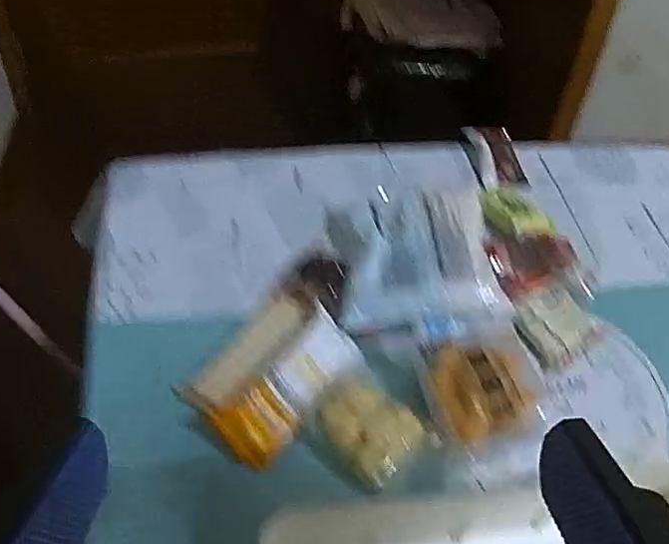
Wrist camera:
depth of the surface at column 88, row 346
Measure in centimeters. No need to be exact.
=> 45 cm
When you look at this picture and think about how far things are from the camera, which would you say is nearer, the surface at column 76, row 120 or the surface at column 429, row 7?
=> the surface at column 429, row 7
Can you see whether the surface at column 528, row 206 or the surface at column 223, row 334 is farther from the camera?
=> the surface at column 528, row 206
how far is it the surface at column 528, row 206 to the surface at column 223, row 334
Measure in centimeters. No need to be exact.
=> 30 cm
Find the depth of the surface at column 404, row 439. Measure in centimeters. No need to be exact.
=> 40 cm
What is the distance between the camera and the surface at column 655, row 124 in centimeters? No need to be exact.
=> 114 cm
